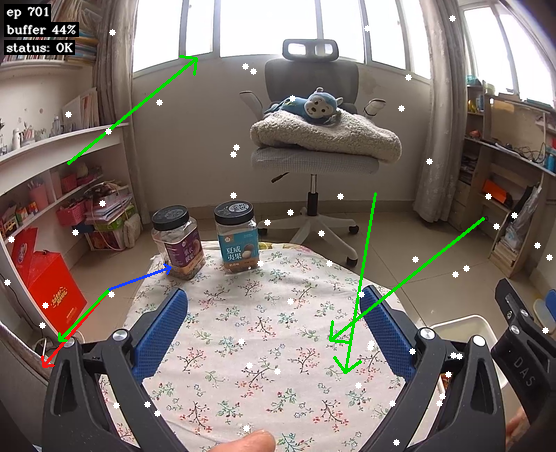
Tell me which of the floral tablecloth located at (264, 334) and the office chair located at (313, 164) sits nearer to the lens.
The floral tablecloth, by the look of it.
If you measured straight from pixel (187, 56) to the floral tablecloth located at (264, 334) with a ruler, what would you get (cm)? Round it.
It's about 147 centimetres.
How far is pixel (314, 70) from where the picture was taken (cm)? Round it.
92 centimetres, roughly.
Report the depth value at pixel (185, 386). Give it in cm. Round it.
About 26 centimetres.
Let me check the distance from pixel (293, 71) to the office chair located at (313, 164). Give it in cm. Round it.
Looks like 68 centimetres.
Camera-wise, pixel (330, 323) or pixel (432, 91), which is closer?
Pixel (330, 323), I think.
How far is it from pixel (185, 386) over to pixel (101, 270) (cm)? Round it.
Roughly 104 centimetres in a straight line.
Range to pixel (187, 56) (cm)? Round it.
Depth: 91 centimetres.
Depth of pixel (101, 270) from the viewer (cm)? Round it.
Close to 90 centimetres.
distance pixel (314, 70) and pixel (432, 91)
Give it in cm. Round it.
Straight line: 84 centimetres.
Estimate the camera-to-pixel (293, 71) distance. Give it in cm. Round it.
Somewhere near 92 centimetres.
